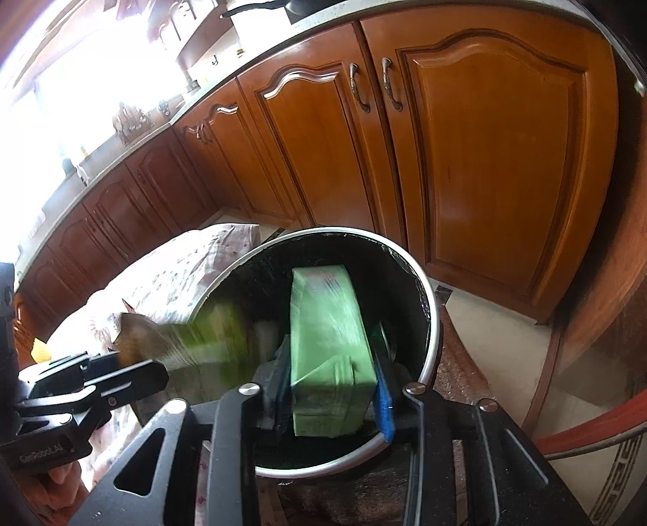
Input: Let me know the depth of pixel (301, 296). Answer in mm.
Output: 126 millimetres.
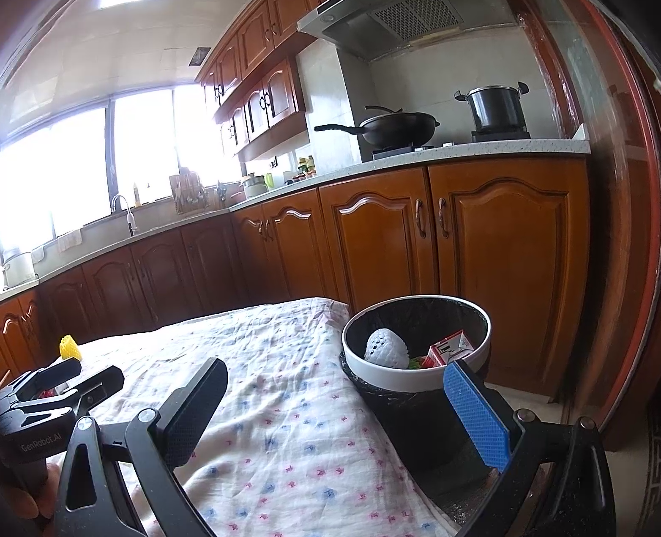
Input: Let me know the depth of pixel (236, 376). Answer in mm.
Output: 324 millimetres.
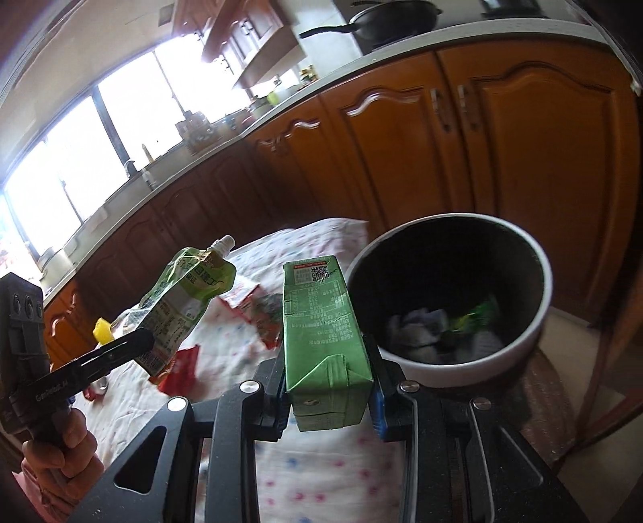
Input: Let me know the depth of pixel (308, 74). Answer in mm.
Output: 1175 millimetres.
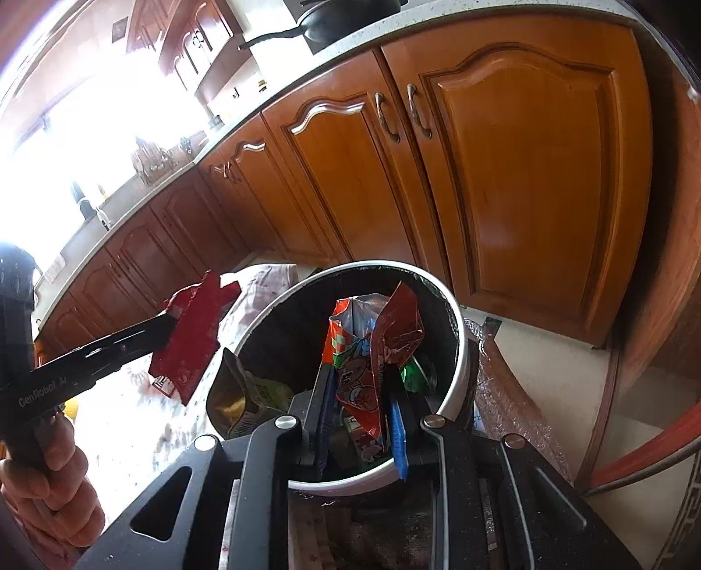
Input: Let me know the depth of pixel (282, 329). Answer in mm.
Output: 269 millimetres.
